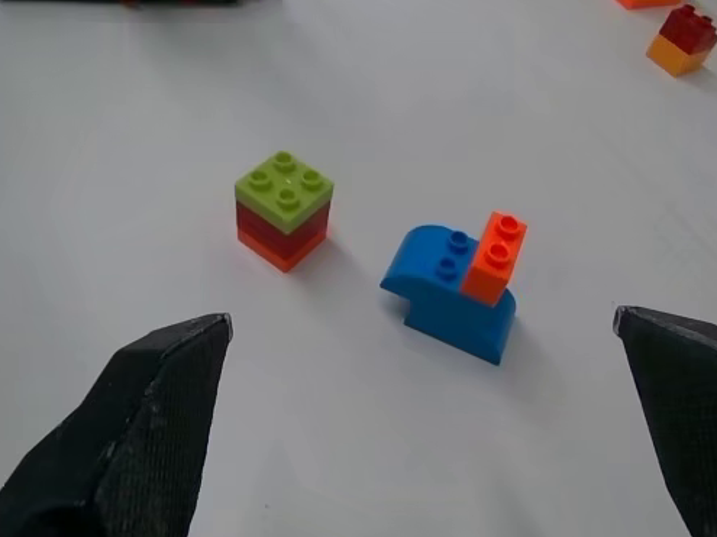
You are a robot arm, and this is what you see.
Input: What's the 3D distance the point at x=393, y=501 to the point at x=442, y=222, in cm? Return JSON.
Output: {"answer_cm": 14.4}
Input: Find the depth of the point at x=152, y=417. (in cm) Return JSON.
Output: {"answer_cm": 6.9}
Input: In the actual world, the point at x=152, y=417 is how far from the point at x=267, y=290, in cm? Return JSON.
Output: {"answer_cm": 18.8}
